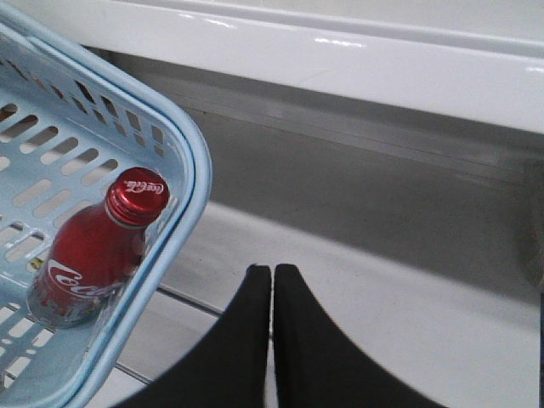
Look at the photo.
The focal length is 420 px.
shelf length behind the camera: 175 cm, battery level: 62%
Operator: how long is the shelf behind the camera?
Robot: the shelf behind the camera is 175 cm long.
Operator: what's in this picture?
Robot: a red coca-cola bottle sits in a light blue plastic basket next to a mostly bare pale surface, with dark gripper fingers at the bottom.
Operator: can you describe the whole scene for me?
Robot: on the left there's a light blue basket with slotted holes, and a red coca-cola bottle is inside it. the rest of the view is mostly empty white and grey surfaces, with a thick pale edge running across the top. two dark gripper fingers poke up from the bottom.
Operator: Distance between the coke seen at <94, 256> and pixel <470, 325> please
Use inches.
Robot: 13.5 inches
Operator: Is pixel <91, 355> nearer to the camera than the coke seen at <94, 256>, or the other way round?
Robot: pixel <91, 355>
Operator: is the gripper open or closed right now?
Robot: closed, or very nearly
